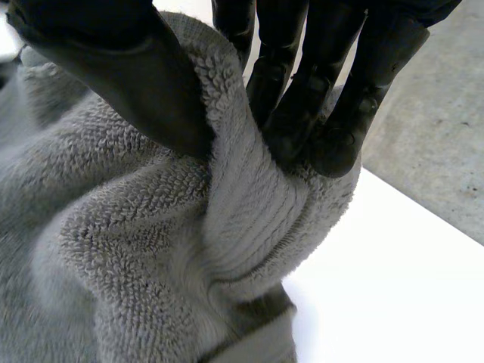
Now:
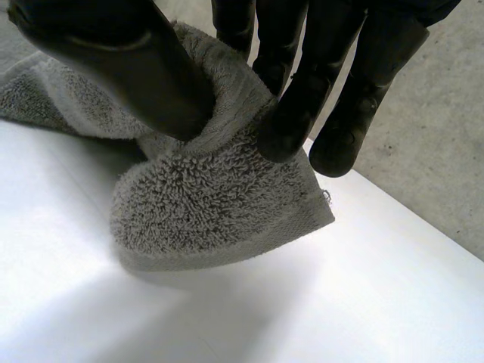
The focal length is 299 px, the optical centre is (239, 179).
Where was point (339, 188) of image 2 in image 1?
[415, 244]
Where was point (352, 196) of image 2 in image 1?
[431, 252]
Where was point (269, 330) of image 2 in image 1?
out of view
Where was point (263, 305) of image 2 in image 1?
out of view
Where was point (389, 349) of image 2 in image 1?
out of view
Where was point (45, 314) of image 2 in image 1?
out of view
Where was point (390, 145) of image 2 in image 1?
[475, 187]
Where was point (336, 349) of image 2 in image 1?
out of view
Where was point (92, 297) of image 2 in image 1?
out of view
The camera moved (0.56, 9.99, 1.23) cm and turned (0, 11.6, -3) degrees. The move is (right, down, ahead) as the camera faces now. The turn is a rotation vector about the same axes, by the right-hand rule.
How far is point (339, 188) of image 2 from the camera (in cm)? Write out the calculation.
Same point in image 1: (415, 244)
Lens distortion: small
With the camera's turn undone = (415, 244) rotated by (0, -11.6, 3) degrees = (338, 245)
Disparity in y = 245 - 188 = 57 px
Pixels from centre = 245 - 179 = 66 px
Depth = (focal length * move down - pixels from centre * move ahead) / disparity = (299 * 9.99 - 66 * 1.23) / 57 = (2987.01 - 81.18) / 57 = 2905.83 / 57 = 51.0 cm
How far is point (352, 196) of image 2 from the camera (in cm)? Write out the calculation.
Same point in image 1: (431, 252)
Lens distortion: small
With the camera's turn undone = (431, 252) rotated by (0, -11.6, 3) degrees = (351, 252)
Disparity in y = 252 - 196 = 56 px
Pixels from centre = 252 - 179 = 73 px
Depth = (focal length * move down - pixels from centre * move ahead) / disparity = (299 * 9.99 - 73 * 1.23) / 56 = (2987.01 - 89.79) / 56 = 2897.22 / 56 = 51.7 cm
